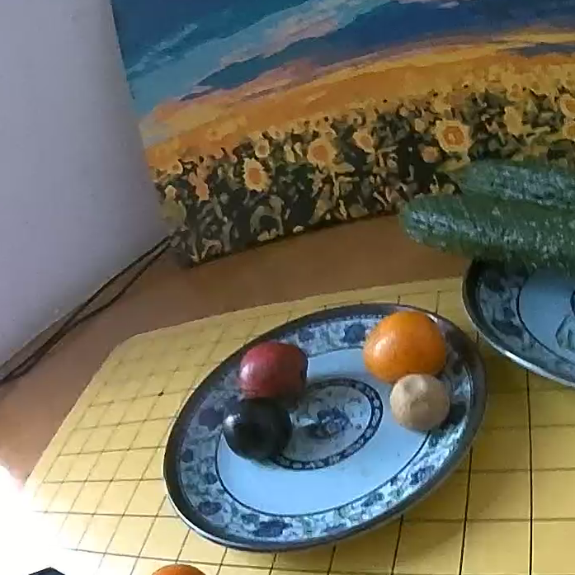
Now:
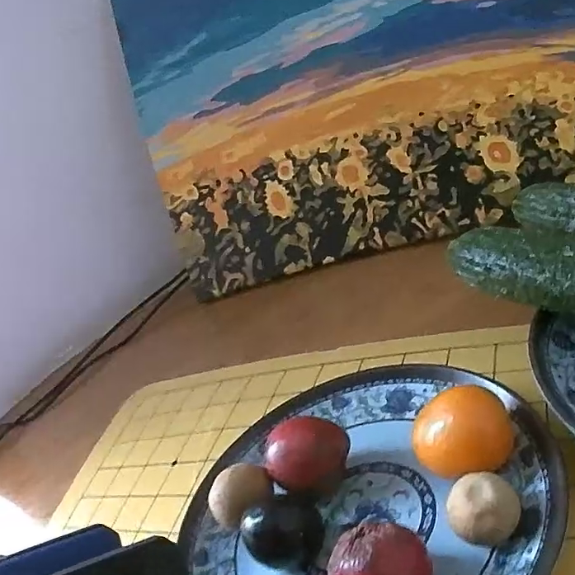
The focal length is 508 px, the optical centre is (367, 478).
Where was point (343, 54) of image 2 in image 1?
[319, 46]
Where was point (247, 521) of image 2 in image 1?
[228, 420]
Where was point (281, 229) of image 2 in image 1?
[256, 201]
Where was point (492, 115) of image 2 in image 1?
[448, 102]
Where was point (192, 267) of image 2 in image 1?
[174, 235]
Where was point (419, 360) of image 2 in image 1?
[373, 301]
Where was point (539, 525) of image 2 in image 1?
[464, 414]
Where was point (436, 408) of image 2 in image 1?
[383, 329]
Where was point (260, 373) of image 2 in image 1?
[235, 320]
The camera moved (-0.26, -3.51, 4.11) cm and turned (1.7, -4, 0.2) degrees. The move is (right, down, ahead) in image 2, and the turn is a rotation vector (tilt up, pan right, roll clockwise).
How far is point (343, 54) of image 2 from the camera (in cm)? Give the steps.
Same point in image 1: (319, 46)
Lens distortion: too large to triangulate
Depth ≈ 28.2 cm
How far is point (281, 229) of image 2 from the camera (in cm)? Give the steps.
Same point in image 1: (256, 201)
Lens distortion: too large to triangulate
Depth ≈ 37.1 cm
